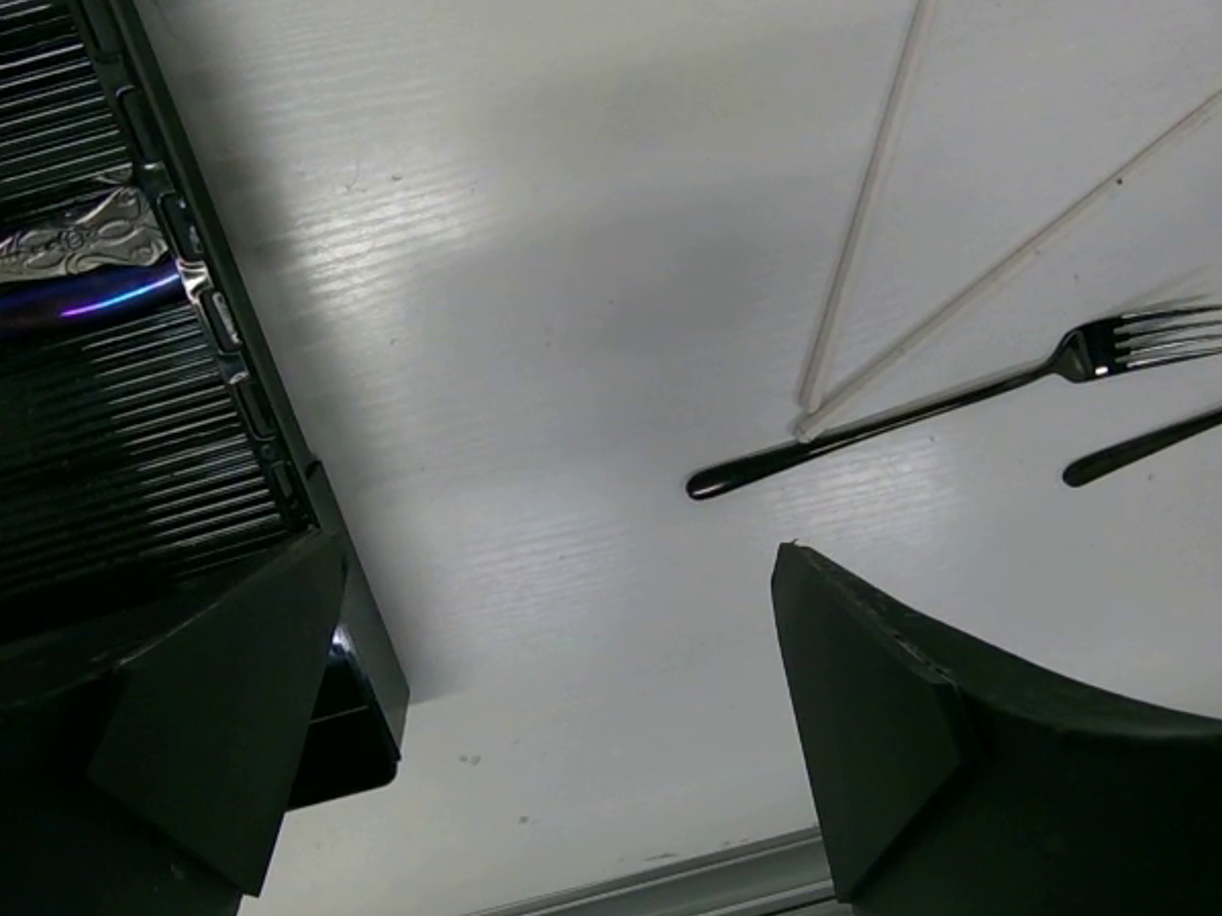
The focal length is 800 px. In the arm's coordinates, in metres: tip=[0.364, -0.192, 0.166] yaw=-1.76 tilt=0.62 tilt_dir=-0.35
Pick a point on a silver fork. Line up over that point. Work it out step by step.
Silver fork: pixel (1141, 339)
Going straight down, the gripper lands at: (523, 399)
Offset right in the picture ≈ 0.240 m
Offset up in the picture ≈ 0.023 m
Picture right, in the arm's axes = (cos(yaw), sin(yaw)) = (cos(-1.76), sin(-1.76)) = (-0.188, -0.982)
Picture up, in the arm's axes = (-sin(yaw), cos(yaw)) = (0.982, -0.188)
Move = offset right * picture right + offset up * picture up = 0.240 * (-0.188, -0.982) + 0.023 * (0.982, -0.188) = (-0.023, -0.240) m
Target = tip + move = (0.364, -0.192) + (-0.023, -0.240) = (0.341, -0.432) m
Length of the move = sqrt((-0.023)^2 + (-0.240)^2) = 0.241 m
Lined up to begin with (within 0.02 m)? 0.241 >= 0.02, so no
